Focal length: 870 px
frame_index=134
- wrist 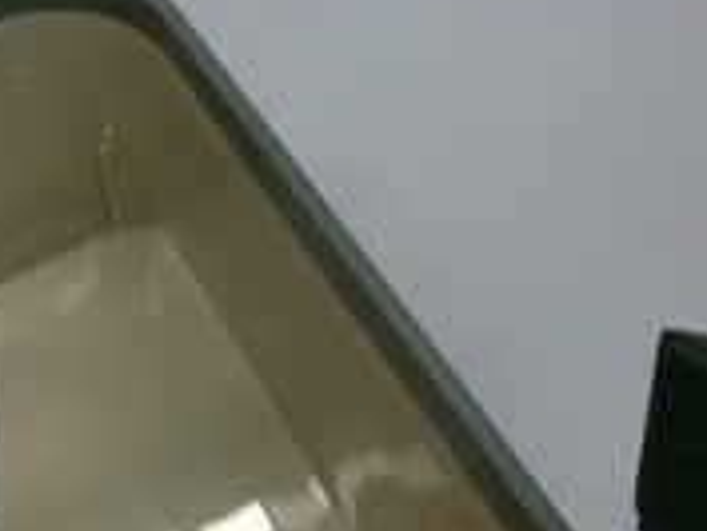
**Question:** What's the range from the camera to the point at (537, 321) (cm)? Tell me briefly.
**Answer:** 26.1 cm, roughly.

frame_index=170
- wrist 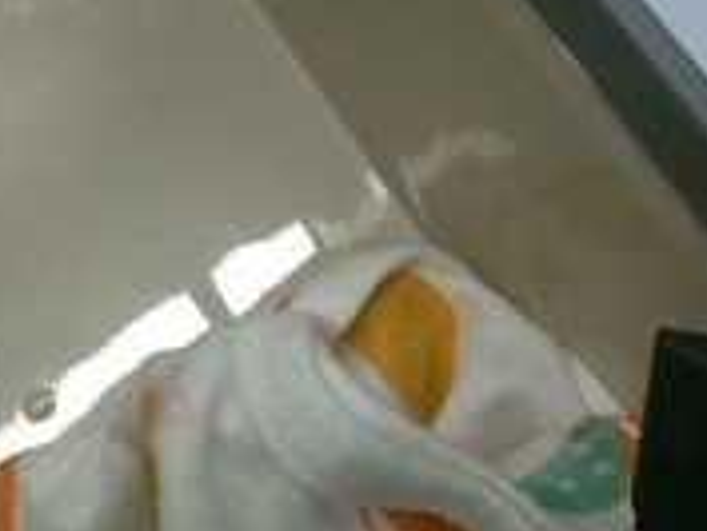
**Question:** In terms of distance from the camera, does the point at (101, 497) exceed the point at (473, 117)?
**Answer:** No

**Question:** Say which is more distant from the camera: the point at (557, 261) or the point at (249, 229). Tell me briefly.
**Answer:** The point at (249, 229) is more distant.

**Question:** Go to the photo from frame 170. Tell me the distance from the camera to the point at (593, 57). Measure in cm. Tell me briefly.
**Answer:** Close to 11.4 cm.

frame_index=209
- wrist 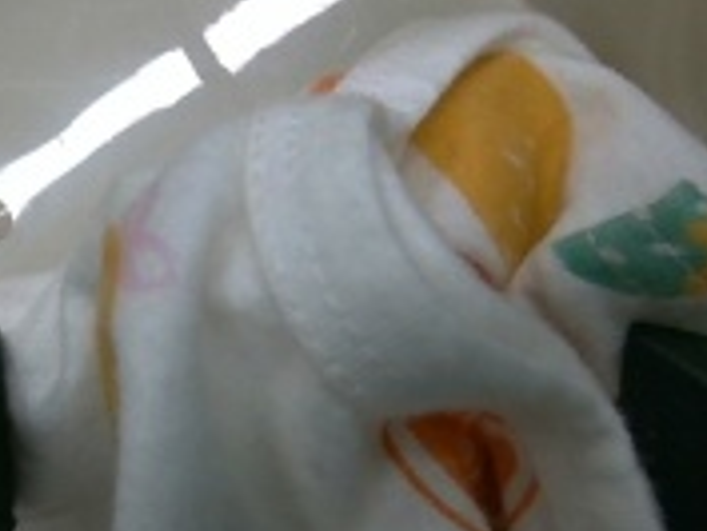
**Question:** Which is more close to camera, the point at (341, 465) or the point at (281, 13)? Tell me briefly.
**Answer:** The point at (341, 465), it seems.

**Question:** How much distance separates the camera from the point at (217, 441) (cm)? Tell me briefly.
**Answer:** I'd estimate 8.0 cm.

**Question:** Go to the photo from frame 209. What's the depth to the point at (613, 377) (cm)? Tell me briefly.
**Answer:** 9.1 cm.

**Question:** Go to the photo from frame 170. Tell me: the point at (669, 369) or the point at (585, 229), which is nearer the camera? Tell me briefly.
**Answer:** Pretty sure it's the point at (669, 369).

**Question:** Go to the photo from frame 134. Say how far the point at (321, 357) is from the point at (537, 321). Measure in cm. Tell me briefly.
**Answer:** I'd say 8.8 cm.

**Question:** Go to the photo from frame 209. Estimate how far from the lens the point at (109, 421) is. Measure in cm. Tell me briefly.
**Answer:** Approximately 8.8 cm.

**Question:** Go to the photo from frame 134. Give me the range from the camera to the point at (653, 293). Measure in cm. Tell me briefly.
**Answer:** Maybe 27.0 cm.

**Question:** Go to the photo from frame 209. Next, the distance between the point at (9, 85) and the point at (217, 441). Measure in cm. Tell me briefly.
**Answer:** Just about 7.8 cm.

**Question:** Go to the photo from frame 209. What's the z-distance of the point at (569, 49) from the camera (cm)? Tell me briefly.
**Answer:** Estimated at 10.5 cm.

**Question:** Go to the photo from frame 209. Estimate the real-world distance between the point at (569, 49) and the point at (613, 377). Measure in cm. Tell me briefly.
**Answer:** It comes to 3.9 cm.

